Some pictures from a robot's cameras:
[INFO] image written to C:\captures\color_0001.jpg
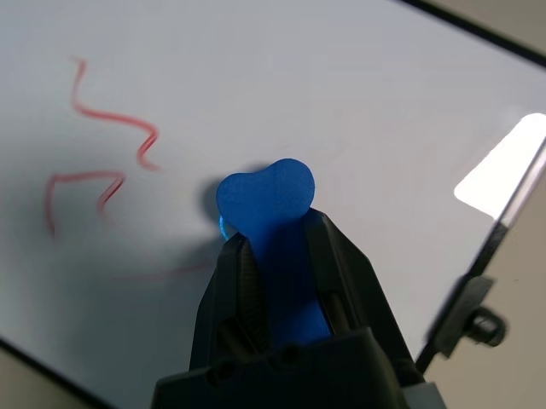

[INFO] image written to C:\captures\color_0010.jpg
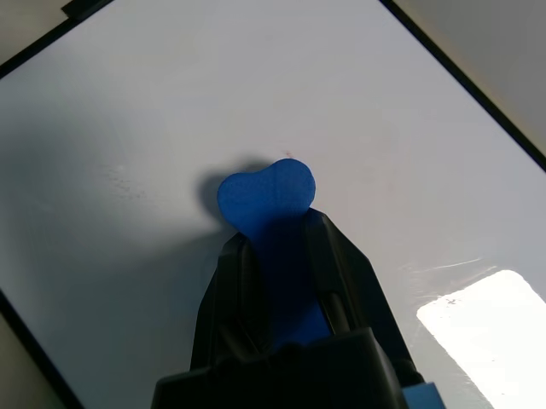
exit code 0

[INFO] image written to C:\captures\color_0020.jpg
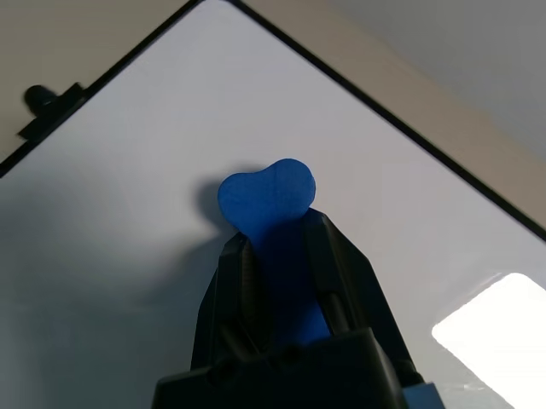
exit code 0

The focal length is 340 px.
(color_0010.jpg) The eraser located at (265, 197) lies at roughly 5.1 inches from the camera.
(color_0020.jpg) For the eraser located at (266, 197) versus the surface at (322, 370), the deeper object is the eraser located at (266, 197).
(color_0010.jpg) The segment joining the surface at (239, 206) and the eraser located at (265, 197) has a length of 0.4 inches.
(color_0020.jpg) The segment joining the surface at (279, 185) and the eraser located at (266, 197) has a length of 0.3 inches.
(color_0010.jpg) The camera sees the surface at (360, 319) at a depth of 3.1 inches.
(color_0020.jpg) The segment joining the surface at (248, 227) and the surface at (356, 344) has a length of 2.9 inches.
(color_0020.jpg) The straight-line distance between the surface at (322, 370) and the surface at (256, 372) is 0.5 inches.
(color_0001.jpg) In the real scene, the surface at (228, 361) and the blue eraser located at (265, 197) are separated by 2.6 inches, point to point.
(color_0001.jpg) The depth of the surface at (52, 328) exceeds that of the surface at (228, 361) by 4.1 inches.
